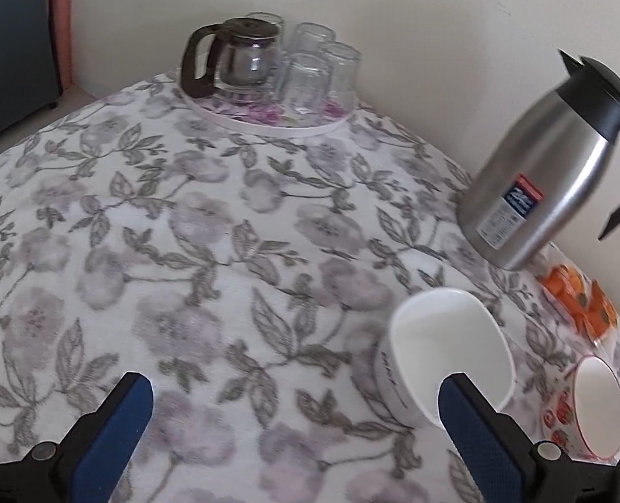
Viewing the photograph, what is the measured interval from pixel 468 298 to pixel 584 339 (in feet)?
0.863

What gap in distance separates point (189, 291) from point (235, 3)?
0.610m

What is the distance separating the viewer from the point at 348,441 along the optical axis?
0.238 metres

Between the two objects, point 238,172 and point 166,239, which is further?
point 238,172

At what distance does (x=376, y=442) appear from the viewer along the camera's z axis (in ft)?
0.795

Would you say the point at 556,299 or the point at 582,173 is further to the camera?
the point at 556,299

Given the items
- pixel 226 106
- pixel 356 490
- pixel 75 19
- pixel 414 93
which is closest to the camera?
pixel 356 490

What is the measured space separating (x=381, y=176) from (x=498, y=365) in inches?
10.65

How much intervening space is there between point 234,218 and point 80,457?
0.952ft

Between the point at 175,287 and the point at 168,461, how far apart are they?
140 mm

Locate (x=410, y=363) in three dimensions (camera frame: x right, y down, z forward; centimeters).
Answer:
(8.7, 9.6, 28.8)

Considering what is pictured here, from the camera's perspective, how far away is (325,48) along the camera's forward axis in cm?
43.9

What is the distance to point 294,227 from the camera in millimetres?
349

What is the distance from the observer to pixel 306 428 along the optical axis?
23.7 centimetres

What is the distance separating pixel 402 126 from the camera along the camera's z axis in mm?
535

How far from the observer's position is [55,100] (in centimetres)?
101.3

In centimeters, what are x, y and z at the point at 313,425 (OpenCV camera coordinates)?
(0.4, 12.8, 24.0)

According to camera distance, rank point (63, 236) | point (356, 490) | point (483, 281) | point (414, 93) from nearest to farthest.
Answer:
point (356, 490) → point (63, 236) → point (483, 281) → point (414, 93)

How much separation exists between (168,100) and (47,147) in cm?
18.0

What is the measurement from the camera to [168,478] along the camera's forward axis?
0.625 ft

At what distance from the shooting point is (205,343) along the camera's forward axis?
0.257 m

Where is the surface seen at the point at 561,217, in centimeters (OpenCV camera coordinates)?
(28.1, -4.3, 32.5)

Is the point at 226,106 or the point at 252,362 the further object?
the point at 226,106
